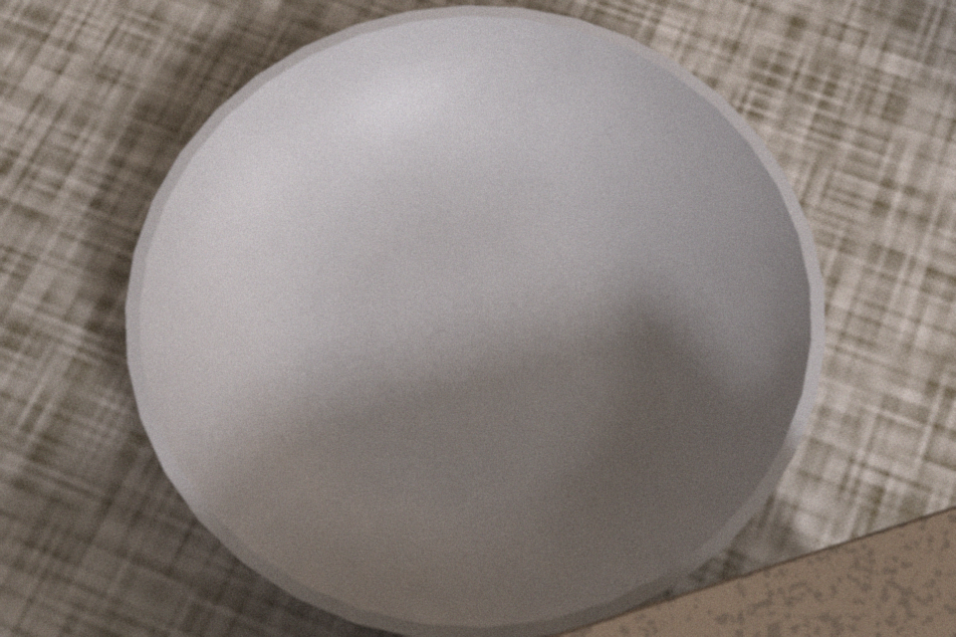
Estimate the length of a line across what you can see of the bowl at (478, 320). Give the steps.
Actual size ≈ 14.9 cm
Edge pixels: (125, 320), (824, 320)
Apparent size = 824 - 125 = 699 px
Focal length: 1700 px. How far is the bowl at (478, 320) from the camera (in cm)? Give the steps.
Depth = focal length × actual size / apparent size = 1700 × 14.9 / 699 = 36.2 cm
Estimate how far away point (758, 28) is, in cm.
42.7
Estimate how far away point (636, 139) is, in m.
0.40
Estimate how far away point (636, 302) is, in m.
0.39
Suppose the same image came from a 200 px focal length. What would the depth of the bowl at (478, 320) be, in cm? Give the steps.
Depth = focal length × actual size / apparent size = 200 × 14.9 / 699 = 4.3 cm
